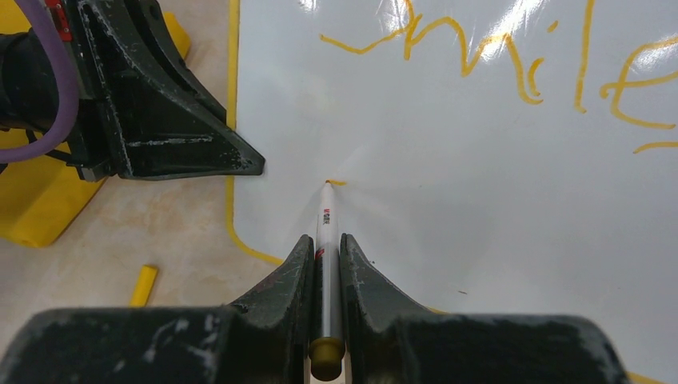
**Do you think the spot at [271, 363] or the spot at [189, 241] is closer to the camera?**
the spot at [271, 363]

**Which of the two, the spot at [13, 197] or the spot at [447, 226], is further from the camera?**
the spot at [13, 197]

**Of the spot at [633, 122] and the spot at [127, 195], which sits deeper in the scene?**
the spot at [127, 195]

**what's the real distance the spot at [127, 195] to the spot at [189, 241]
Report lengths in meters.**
0.075 metres

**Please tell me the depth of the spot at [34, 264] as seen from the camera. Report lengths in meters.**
0.286 metres

